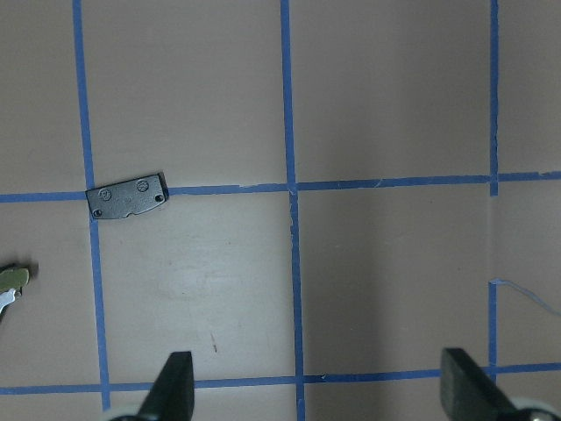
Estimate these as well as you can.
Q1. Tell me the distance from the viewpoint to point [479, 291]. A rough figure will do. Spell it out.
A1. Fifty centimetres

Q2. Is point [445, 231] less than 20 centimetres out from the lens? Answer yes or no.
A2. No

Q3. Please give distance of point [445, 231] from point [116, 279]. A rough figure will do. Spell it out.
A3. Forty centimetres

Q4. Point [479, 291] and point [291, 20]: distance? A rough figure will do. Spell it out.
A4. Forty centimetres

Q5. Tell me the distance between the camera and point [116, 279]. A rough figure will do. Spell it out.
A5. Forty-nine centimetres

Q6. Give me the range from the camera to point [291, 20]. A rough figure will do. Spell it out.
A6. Forty-seven centimetres

Q7. How far is point [265, 108] from me, looking through this camera? A rough figure will do. Spell it out.
A7. Forty-eight centimetres

Q8. please estimate depth for point [542, 197]
A rough figure will do. Spell it out.
A8. Forty-nine centimetres

